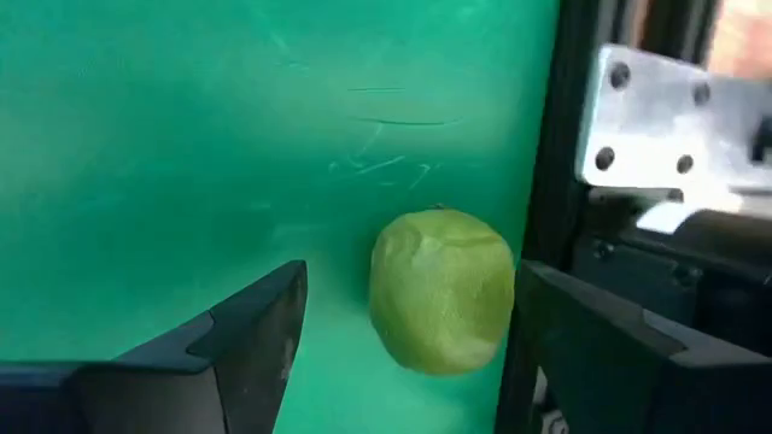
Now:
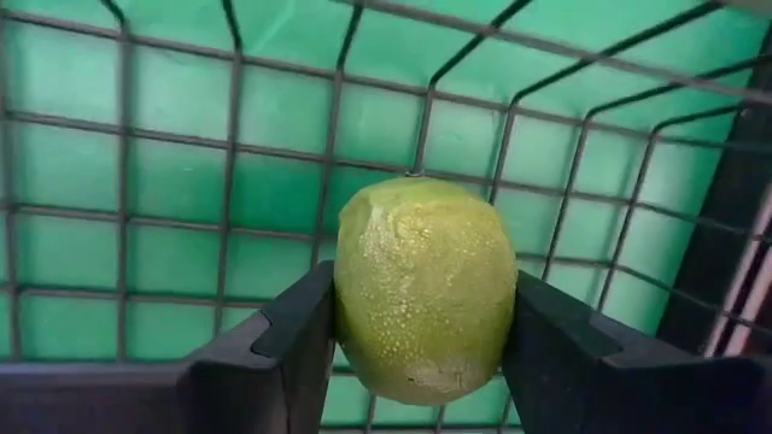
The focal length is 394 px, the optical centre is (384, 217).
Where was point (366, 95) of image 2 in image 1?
out of view
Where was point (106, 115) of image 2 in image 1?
out of view
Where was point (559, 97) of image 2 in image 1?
out of view
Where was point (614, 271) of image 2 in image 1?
out of view
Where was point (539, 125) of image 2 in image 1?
out of view
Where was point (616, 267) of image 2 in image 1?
out of view
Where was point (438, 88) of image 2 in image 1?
out of view
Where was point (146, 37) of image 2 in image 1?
out of view
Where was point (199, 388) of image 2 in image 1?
on the gripper
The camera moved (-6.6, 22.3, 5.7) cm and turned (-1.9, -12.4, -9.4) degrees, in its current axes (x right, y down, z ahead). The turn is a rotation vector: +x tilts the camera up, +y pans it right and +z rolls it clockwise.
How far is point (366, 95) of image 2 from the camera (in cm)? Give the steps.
Match in image 1: out of view, so can't triangulate
Depth ≈ 13.1 cm
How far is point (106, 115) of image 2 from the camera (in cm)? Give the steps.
Match in image 1: out of view, so can't triangulate
Depth ≈ 11.8 cm
